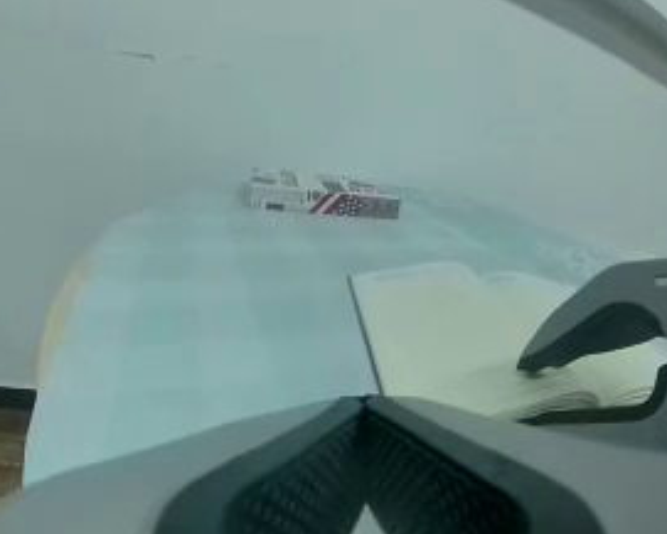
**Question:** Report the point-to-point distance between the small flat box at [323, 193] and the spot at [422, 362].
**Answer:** About 15.3 inches

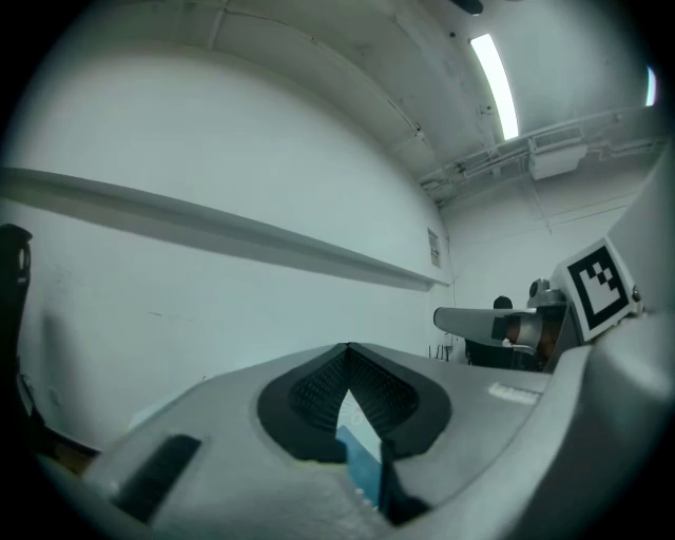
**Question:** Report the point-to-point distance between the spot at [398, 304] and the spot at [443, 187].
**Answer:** About 85.8 inches

